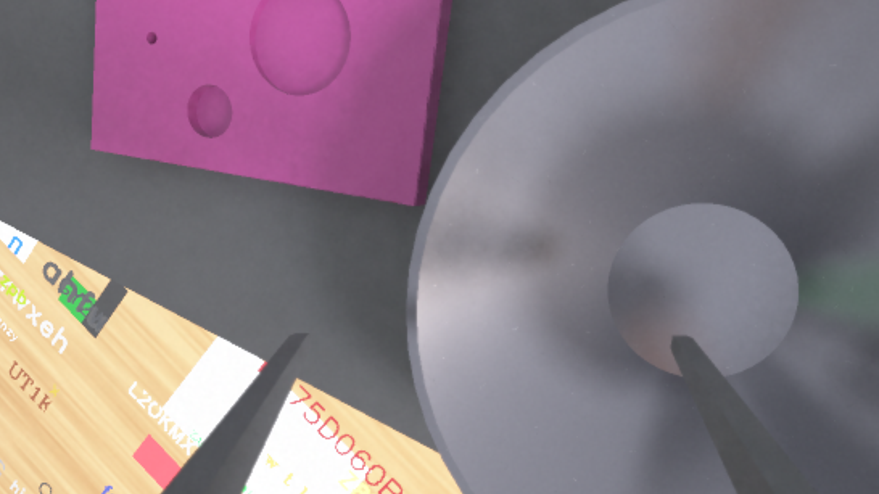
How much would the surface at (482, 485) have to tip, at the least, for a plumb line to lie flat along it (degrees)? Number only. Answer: 43
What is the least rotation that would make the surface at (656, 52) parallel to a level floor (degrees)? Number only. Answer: 45
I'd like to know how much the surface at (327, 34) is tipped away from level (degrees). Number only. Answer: 0
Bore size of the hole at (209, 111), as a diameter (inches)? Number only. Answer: 0.8
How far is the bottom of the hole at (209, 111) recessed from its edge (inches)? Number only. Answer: 0.2
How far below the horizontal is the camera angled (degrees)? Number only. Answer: 70
